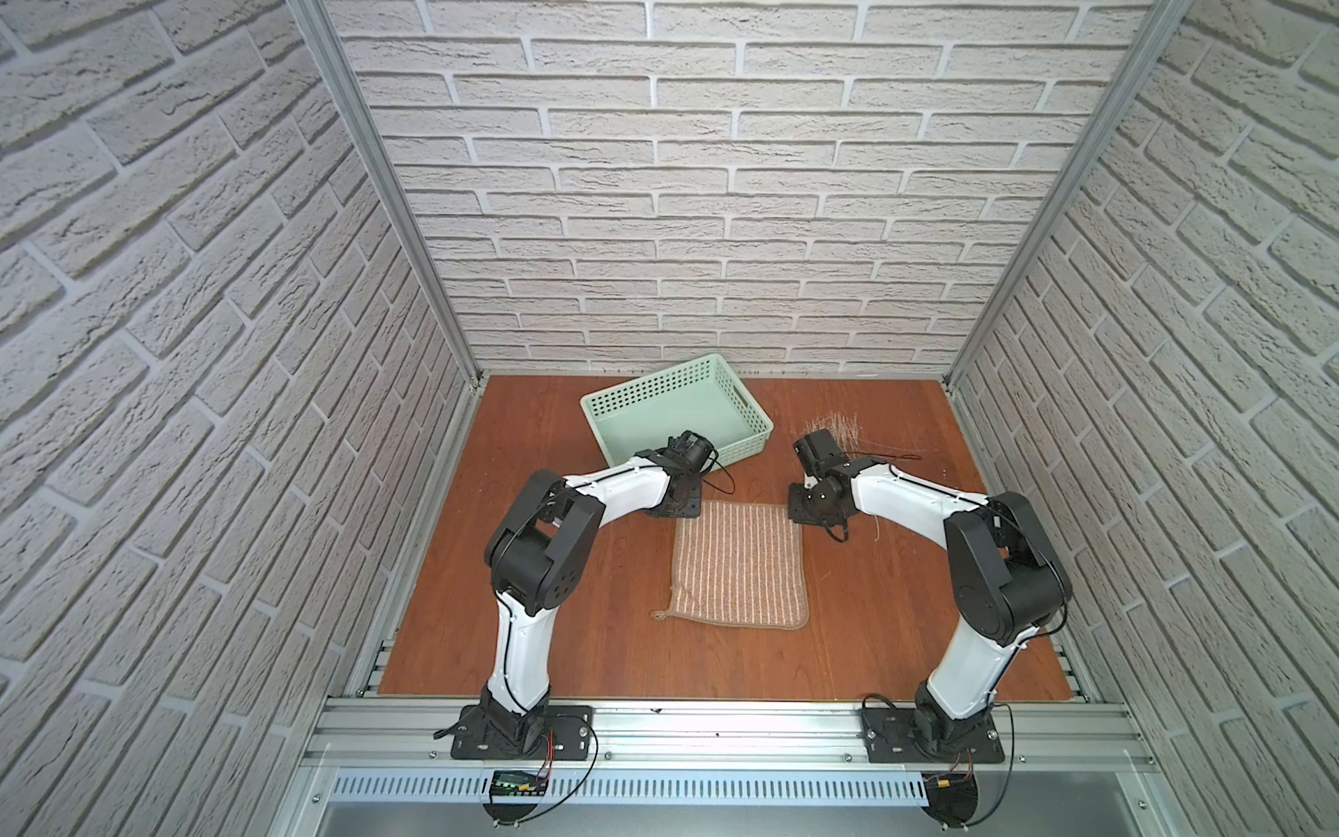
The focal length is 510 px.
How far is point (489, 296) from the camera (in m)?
1.10
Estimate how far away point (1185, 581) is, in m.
0.69
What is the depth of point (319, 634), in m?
0.76
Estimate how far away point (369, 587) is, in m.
0.88
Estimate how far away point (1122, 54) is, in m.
0.76
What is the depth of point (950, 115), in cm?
82.3
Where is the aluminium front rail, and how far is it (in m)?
(744, 767), 0.742 m
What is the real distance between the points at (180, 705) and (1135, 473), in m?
1.27
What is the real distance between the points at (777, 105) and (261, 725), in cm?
115.4
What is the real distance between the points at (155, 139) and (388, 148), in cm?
40.5
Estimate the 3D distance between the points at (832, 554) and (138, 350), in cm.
97.8
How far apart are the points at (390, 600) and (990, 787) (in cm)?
102.4
